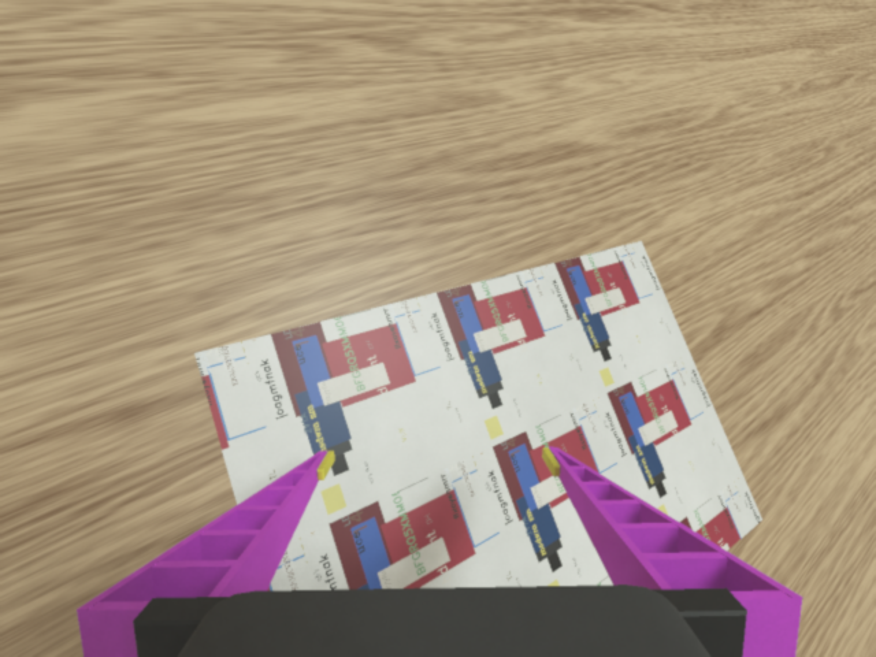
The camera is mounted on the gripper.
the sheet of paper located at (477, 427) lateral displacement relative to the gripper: 0.021 metres to the right
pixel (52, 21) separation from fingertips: 0.262 metres
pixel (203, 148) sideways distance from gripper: 0.115 metres to the left
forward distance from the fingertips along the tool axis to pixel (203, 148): 0.061 metres
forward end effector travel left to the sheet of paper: 0.058 metres
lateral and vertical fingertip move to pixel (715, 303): 0.217 metres to the right; 0.045 metres up
